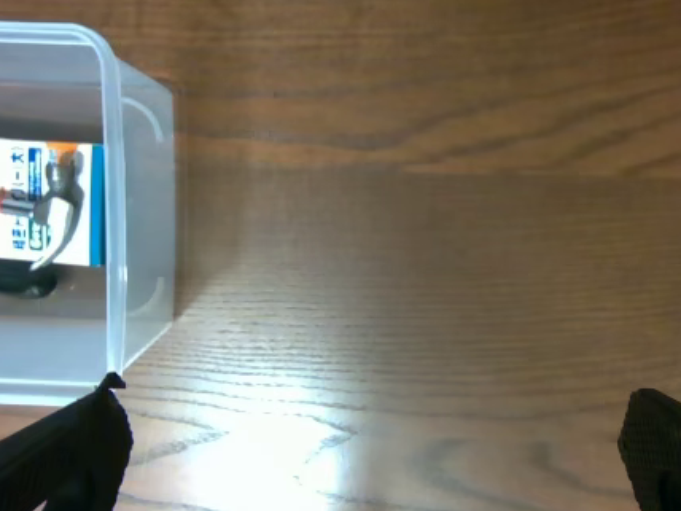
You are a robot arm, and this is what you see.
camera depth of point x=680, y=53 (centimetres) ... 30.6
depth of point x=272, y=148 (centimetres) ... 34.0
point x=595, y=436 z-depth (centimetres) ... 34.4
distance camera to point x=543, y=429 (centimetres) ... 34.7
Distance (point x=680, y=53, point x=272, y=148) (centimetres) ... 26.5
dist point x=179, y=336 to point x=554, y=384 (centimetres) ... 25.8
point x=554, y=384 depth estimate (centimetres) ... 34.2
